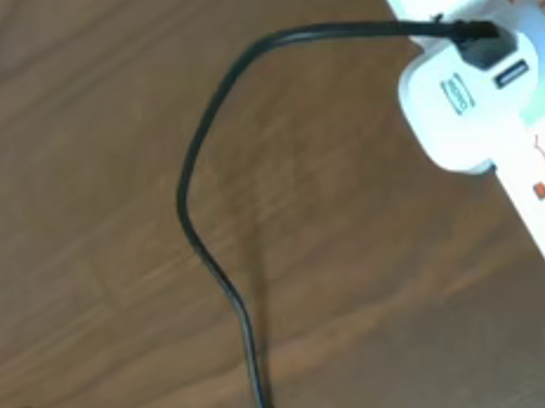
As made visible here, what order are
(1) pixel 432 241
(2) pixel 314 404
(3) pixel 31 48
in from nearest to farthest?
(1) pixel 432 241
(2) pixel 314 404
(3) pixel 31 48

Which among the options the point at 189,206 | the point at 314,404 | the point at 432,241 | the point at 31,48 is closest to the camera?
the point at 432,241

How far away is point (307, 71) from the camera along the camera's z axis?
391mm

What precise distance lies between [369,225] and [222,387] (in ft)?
0.39

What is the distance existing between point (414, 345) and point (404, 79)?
128 millimetres

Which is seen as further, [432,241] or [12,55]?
[12,55]

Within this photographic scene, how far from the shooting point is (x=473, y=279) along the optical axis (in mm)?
343

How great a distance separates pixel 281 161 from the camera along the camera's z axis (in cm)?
39.7

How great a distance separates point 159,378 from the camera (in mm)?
430

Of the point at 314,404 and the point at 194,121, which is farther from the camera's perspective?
the point at 194,121

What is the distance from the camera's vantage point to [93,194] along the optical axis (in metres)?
0.46

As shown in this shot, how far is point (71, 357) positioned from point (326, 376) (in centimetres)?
16.0

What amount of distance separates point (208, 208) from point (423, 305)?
5.05 inches

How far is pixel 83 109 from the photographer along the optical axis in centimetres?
46.2

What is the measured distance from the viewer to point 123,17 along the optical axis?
1.477 ft

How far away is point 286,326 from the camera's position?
0.39m

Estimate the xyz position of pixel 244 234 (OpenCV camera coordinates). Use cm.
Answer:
(-1.3, 1.6, 40.7)

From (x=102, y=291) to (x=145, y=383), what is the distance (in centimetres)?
5.7

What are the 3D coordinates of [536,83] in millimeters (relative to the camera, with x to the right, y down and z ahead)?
(98, -45, 276)

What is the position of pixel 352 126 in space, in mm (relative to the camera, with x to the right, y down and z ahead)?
(40, -38, 377)

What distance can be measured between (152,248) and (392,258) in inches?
5.49

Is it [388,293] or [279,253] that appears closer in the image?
[388,293]

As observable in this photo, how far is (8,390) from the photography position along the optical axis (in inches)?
19.05
